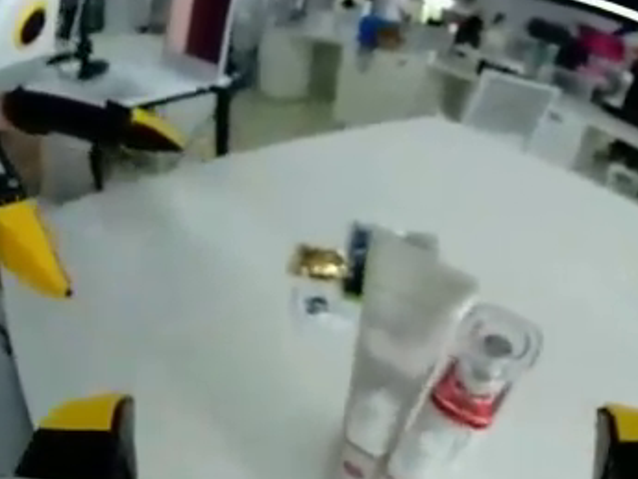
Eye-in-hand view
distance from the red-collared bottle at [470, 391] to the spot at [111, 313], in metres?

As the crow flies, the red-collared bottle at [470, 391] to the spot at [111, 313] is 0.350m.

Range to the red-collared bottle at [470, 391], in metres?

The red-collared bottle at [470, 391] sits 0.170m from the camera.

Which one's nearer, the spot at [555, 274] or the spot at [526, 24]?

Between the spot at [555, 274] and the spot at [526, 24], the one that comes first in depth is the spot at [555, 274].

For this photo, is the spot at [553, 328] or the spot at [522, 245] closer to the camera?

Between the spot at [522, 245] and the spot at [553, 328], the nearer to the camera turns out to be the spot at [553, 328].

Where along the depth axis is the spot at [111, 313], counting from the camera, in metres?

From the viewpoint of this photo, the spot at [111, 313] is 0.367m away.

